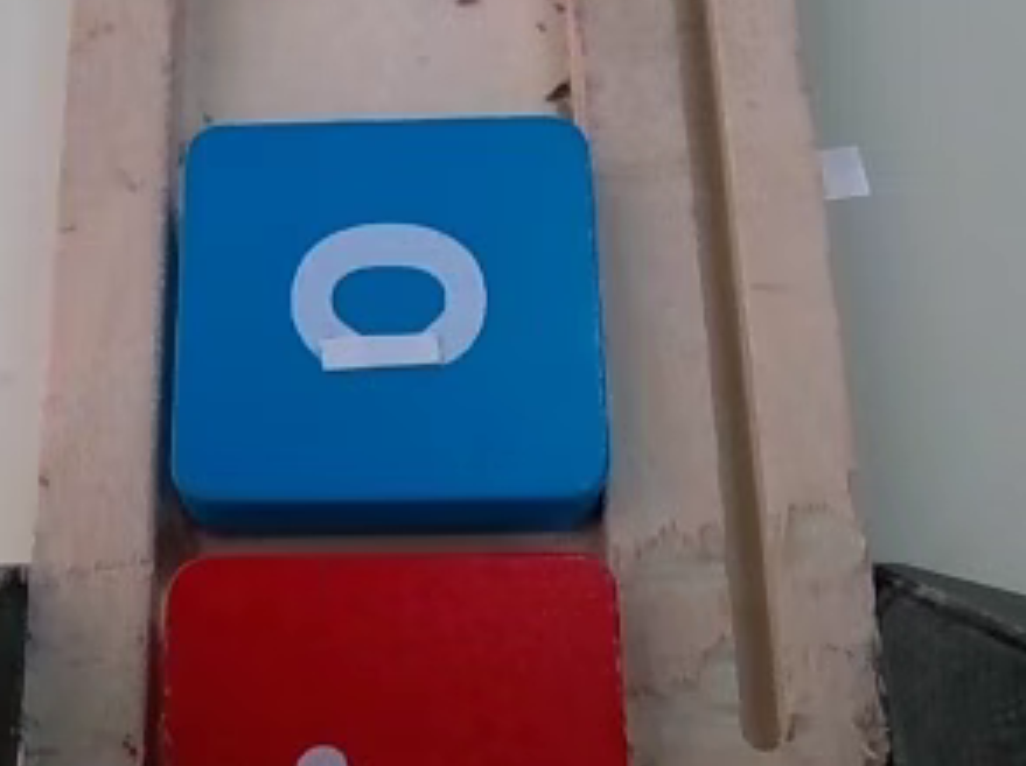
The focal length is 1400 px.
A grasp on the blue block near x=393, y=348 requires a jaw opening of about 3.0 cm.
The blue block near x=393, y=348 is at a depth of 9.8 cm.
